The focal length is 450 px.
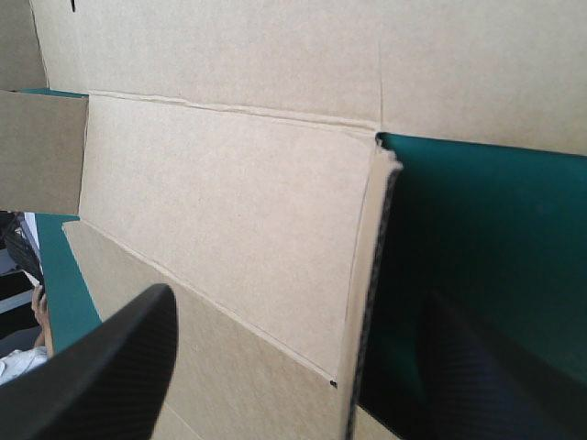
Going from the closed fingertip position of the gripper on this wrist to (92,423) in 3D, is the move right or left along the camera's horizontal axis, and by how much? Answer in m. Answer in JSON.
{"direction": "left", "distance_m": 0.034}

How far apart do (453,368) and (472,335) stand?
0.011 m

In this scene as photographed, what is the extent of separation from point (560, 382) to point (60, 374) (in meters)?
0.084

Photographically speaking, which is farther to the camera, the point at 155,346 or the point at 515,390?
the point at 155,346

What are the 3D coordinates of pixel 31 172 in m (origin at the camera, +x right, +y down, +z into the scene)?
(-0.173, -0.017, 0.305)

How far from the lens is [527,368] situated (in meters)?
0.082

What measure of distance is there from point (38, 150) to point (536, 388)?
0.313 meters

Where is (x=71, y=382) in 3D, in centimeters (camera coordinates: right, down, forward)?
(-3.6, 3.0, 7.4)

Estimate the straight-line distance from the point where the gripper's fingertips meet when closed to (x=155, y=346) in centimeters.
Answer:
3.7

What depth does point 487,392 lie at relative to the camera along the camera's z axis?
0.083m

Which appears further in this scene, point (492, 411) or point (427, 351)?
point (427, 351)

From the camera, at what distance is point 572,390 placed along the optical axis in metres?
0.074

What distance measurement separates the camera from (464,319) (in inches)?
3.92

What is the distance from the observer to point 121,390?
0.288ft

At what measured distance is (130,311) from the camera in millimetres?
101

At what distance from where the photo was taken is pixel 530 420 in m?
0.069

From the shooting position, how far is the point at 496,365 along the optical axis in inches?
3.25

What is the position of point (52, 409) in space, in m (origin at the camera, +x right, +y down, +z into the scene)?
(-0.034, 0.030, 0.065)

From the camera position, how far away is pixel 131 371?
0.092 m

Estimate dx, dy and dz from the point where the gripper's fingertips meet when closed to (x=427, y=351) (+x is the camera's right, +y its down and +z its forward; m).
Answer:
(0.032, 0.006, -0.009)

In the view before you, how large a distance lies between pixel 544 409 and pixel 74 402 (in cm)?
7.0

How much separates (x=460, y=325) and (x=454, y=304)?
1.1 centimetres
